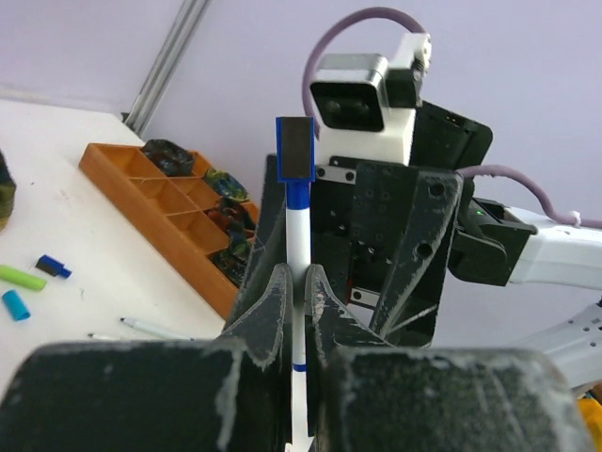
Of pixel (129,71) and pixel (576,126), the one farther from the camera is pixel (129,71).
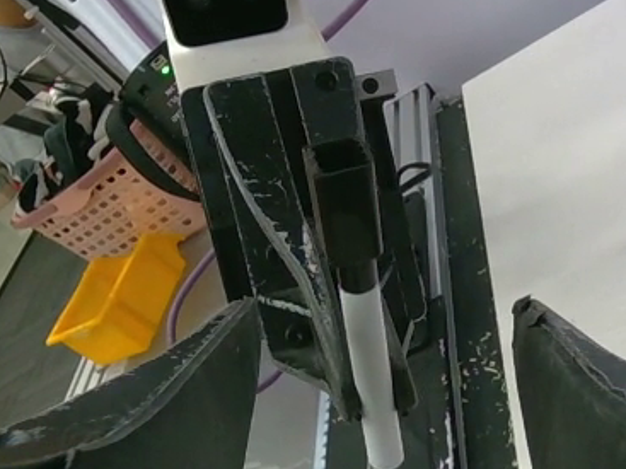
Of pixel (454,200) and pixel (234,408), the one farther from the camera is pixel (454,200).
